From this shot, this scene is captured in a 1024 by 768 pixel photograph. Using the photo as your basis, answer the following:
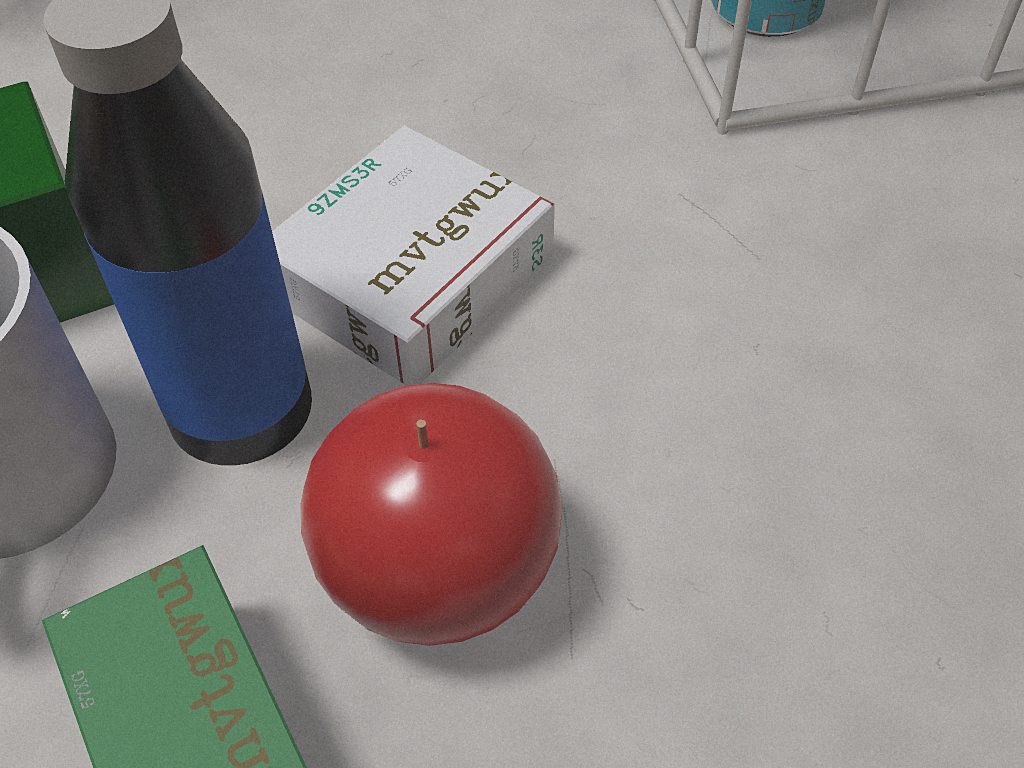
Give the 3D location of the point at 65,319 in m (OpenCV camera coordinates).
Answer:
(-0.167, -0.024, 0.426)

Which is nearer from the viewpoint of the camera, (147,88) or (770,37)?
(147,88)

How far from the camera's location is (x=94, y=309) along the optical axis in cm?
42.9

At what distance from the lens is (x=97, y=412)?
14.79 inches

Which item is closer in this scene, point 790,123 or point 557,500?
point 557,500

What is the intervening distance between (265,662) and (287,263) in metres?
0.14

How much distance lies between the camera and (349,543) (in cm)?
30.4

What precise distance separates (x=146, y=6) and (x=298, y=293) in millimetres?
150

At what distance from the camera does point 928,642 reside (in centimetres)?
34.8

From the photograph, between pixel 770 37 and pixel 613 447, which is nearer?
pixel 613 447

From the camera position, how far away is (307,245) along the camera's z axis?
0.41m

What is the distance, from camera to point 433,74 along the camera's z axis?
516mm

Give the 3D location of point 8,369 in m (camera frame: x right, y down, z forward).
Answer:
(-0.141, -0.004, 0.318)

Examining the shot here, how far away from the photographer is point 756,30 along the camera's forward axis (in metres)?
0.53

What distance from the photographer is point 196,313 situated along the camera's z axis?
1.071 ft

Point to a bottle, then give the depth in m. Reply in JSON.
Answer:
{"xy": [179, 231], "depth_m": 0.302}

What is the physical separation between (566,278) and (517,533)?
156mm
